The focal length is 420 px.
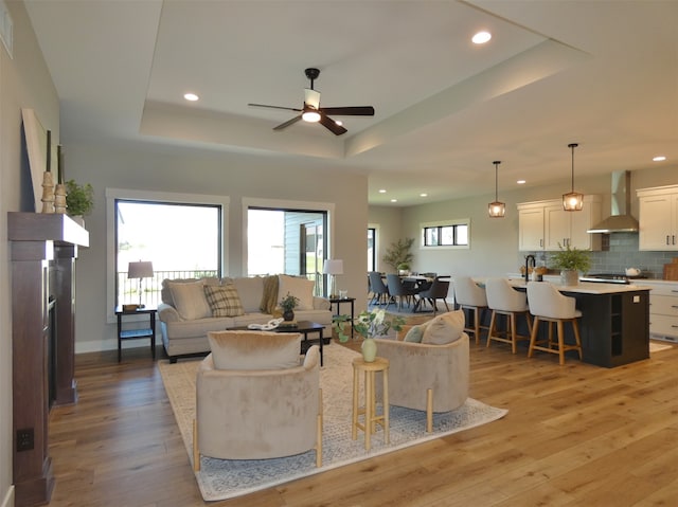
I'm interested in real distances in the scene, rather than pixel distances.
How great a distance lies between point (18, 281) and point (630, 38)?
418 cm

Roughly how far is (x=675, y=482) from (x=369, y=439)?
6.04ft

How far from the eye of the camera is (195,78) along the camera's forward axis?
14.0 ft

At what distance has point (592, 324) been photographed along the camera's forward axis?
507 cm

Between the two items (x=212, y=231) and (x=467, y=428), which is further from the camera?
(x=212, y=231)

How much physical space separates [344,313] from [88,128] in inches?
187

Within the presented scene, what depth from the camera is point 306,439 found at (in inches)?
98.9

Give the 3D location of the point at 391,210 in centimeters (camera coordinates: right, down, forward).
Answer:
(162, -135, 1291)

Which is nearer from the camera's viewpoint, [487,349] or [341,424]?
[341,424]

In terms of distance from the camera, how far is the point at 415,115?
16.3 ft

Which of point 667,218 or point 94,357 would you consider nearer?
point 94,357

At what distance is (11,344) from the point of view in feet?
7.29

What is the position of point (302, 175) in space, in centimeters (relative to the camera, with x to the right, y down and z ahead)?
(-63, -136, 723)

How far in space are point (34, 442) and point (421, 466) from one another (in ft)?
7.37

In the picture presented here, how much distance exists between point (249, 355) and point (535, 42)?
340 cm

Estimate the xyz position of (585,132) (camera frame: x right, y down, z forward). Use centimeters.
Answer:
(301, -148, 510)

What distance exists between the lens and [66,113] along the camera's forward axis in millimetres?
4430

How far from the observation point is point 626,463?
2.71 metres

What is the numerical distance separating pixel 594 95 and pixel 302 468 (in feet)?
13.4

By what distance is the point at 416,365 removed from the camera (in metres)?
3.16

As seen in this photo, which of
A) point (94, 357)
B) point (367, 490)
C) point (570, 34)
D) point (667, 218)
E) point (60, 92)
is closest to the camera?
point (367, 490)

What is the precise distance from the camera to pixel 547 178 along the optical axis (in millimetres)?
8156

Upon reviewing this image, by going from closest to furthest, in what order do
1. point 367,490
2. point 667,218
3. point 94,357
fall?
point 367,490 → point 94,357 → point 667,218
